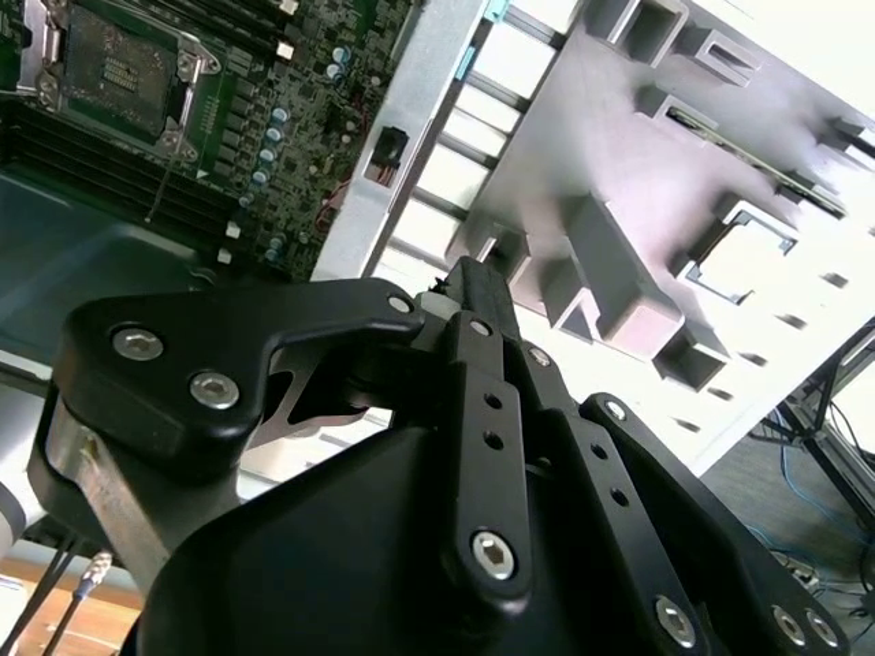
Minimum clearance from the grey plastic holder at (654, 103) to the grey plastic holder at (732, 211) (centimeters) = 3.7 centimeters
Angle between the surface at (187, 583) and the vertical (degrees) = 1 deg
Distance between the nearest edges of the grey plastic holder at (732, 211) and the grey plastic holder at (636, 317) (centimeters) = 6.6 centimeters
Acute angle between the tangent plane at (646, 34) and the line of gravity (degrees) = 18 deg
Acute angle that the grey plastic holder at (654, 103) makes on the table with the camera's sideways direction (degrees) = 27 deg
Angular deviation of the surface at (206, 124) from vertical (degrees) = 87 deg
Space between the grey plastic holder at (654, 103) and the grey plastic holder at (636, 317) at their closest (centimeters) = 5.1 centimeters
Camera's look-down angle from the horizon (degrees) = 56 deg
